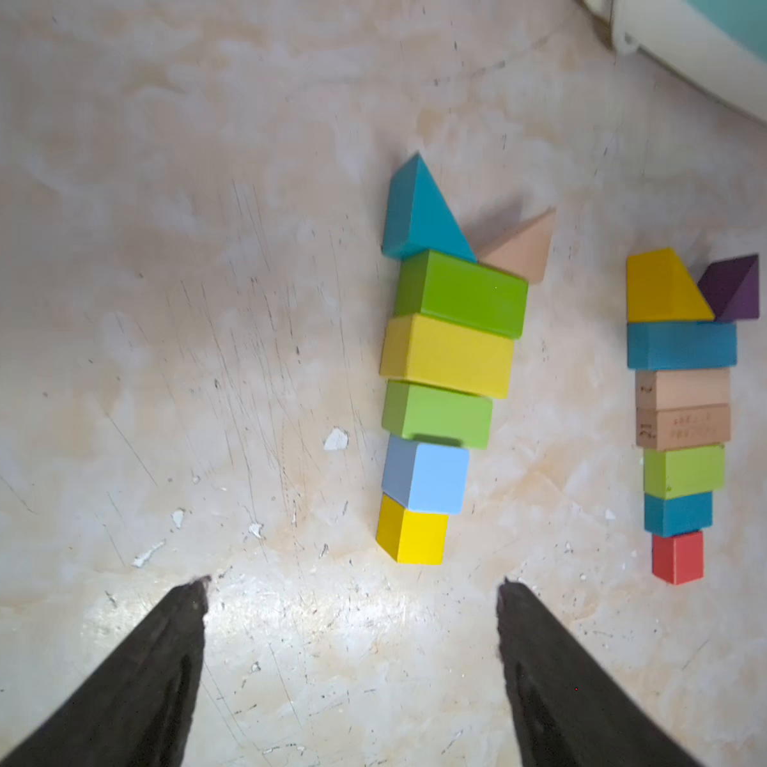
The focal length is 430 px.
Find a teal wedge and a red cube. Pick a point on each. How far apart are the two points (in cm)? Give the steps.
Teal wedge: at (420, 213), depth ≈ 19.9 cm
Red cube: at (678, 557), depth ≈ 28.4 cm
Gap in the image plane ≈ 26.3 cm
Depth gap = 28.4 - 19.9 = 8.5 cm
Distance = √(gap in the image plane² + depth gap²) = √(26.3² + 8.5²) = 27.6 cm
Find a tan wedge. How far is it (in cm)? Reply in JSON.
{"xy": [524, 247], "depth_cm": 22.0}
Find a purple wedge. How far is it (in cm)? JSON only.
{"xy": [735, 289], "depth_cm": 28.2}
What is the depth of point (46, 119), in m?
0.172
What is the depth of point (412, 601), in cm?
23.3
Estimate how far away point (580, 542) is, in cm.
27.4
